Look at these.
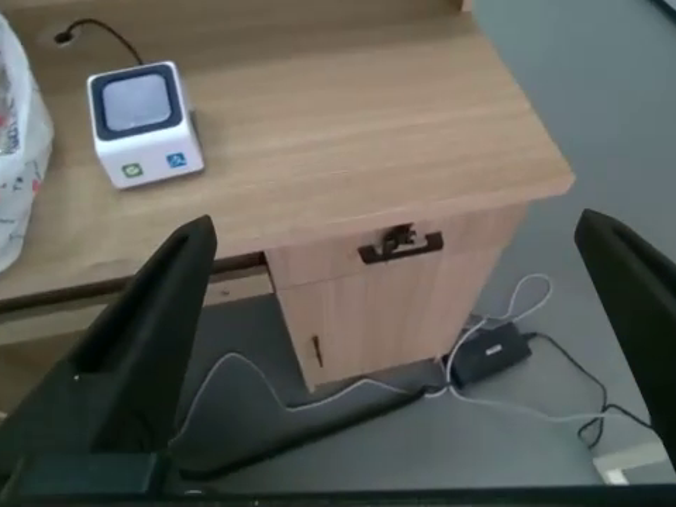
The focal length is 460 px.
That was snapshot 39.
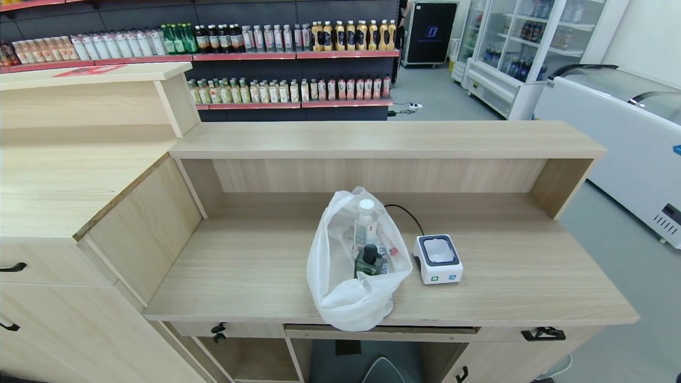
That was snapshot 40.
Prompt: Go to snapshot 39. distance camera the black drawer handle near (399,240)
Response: 22.0 inches

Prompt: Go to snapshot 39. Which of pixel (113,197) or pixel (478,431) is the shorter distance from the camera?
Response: pixel (113,197)

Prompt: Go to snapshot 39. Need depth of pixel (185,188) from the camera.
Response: 19.9 inches

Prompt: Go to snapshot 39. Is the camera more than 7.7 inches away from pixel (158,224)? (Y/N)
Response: Y

